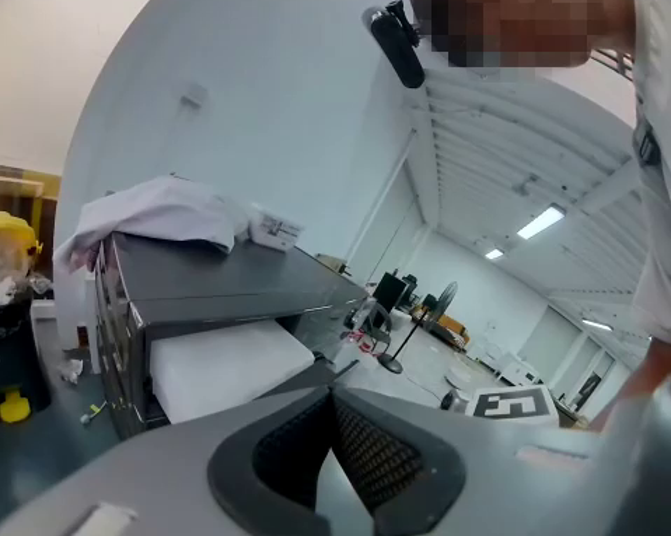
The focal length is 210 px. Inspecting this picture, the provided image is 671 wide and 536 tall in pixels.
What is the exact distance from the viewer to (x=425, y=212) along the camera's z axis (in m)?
4.655

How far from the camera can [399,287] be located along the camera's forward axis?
3.259m

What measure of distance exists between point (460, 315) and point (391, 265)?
219.9 centimetres

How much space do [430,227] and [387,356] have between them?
12.124ft

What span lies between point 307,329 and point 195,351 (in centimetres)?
19.0

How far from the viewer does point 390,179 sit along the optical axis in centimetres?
226.3

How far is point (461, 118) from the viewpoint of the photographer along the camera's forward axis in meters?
1.769

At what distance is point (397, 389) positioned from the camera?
2.244 m

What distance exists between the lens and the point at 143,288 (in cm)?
16.3

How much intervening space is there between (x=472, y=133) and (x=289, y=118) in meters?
2.007

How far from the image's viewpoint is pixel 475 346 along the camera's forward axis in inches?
181.23

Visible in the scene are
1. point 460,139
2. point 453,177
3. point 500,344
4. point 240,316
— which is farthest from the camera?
point 500,344

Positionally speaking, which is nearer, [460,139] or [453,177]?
[460,139]

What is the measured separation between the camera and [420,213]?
183.52 inches

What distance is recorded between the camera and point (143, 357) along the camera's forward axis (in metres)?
0.136

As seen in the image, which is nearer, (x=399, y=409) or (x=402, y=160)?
(x=399, y=409)

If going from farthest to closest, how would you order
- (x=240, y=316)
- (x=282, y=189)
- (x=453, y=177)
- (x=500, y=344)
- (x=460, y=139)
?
(x=500, y=344)
(x=453, y=177)
(x=460, y=139)
(x=282, y=189)
(x=240, y=316)

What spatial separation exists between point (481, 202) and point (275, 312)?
4.005m

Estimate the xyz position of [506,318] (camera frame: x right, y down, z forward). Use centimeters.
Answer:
(419.9, 114.5, 432.2)

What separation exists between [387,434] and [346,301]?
0.400 meters

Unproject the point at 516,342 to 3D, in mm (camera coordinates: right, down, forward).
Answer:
(4513, 1735, 4172)

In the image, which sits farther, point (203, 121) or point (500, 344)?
point (500, 344)

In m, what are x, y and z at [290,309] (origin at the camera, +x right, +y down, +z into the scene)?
(-0.063, 0.059, 0.290)
